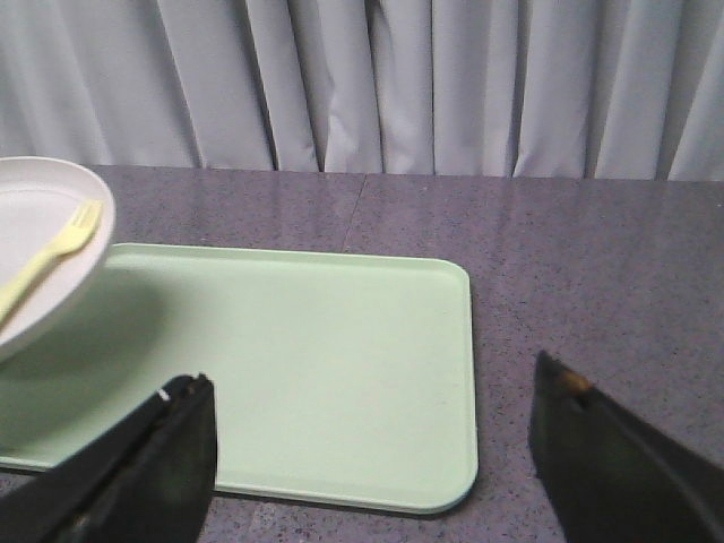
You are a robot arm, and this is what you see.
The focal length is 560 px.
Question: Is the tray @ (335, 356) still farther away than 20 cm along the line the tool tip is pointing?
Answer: Yep.

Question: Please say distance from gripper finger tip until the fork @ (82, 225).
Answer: 38.2 cm.

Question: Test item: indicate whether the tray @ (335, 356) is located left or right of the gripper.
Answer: Left.

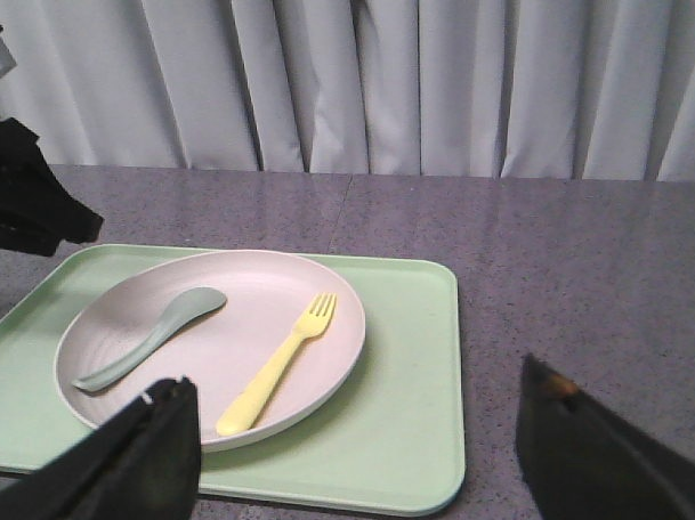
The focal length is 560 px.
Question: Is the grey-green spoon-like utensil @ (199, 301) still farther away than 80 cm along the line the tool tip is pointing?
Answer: Nope.

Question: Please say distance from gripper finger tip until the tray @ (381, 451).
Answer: 25.8 cm.

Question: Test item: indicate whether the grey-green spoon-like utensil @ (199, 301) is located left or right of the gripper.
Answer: Left.

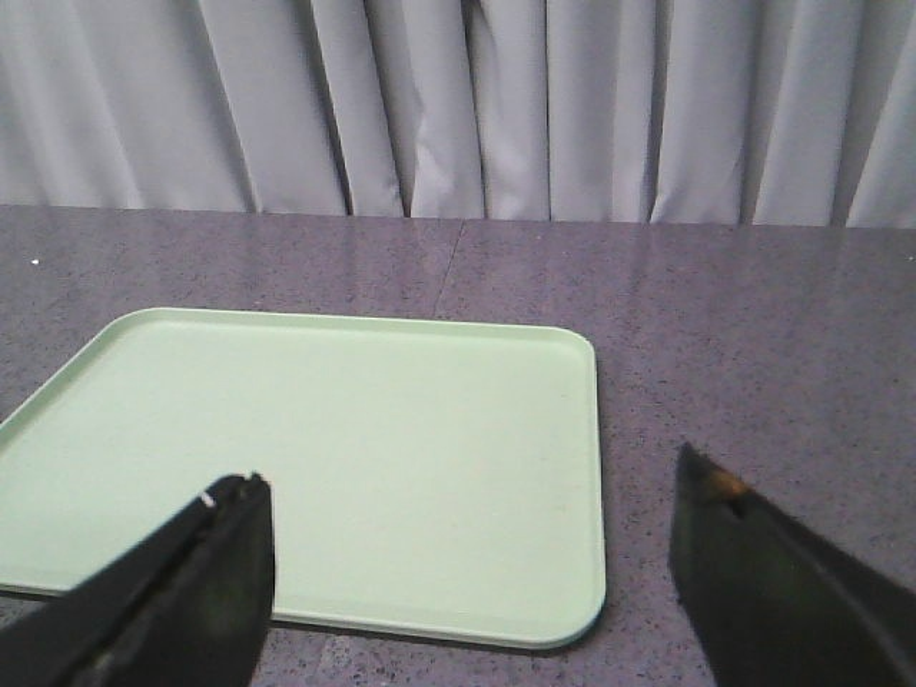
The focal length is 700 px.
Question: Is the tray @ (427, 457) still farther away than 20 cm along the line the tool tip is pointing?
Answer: Yep.

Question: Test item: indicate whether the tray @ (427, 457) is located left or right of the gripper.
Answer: Left.

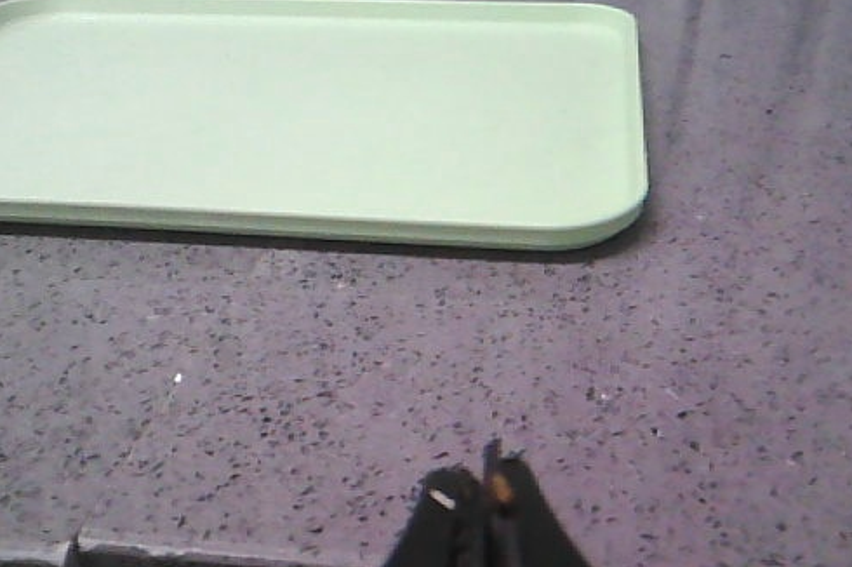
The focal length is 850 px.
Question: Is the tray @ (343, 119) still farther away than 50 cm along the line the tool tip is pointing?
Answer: Nope.

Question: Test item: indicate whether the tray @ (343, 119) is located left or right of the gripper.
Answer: Left.

